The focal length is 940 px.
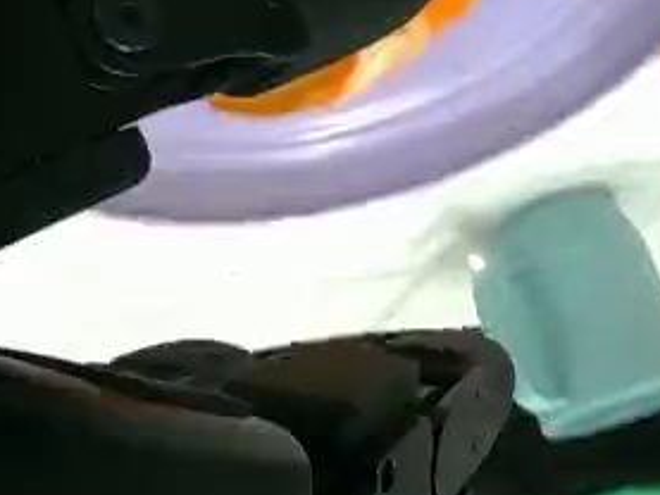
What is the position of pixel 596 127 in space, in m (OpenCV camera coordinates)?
(0.111, -0.050, 0.386)

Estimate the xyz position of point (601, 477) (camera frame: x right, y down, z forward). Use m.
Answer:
(0.243, 0.206, 0.841)

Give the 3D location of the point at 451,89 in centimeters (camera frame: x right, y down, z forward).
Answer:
(3.8, -4.9, 28.8)

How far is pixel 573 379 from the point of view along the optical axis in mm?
399

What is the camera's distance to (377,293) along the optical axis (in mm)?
485

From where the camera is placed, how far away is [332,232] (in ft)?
1.31

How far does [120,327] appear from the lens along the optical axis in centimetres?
42.8

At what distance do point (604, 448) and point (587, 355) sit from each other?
48.0cm

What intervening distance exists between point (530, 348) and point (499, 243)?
5.6 cm

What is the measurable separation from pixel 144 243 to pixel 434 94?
0.13 meters

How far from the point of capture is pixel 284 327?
0.49 meters

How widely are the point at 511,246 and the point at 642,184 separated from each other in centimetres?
8.2

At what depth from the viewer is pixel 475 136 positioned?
0.30 meters

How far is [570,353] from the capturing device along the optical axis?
1.322ft

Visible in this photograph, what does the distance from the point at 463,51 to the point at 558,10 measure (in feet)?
0.10

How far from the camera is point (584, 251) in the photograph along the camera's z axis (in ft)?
1.39

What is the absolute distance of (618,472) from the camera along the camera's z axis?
2.786 feet

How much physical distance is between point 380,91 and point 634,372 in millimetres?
190
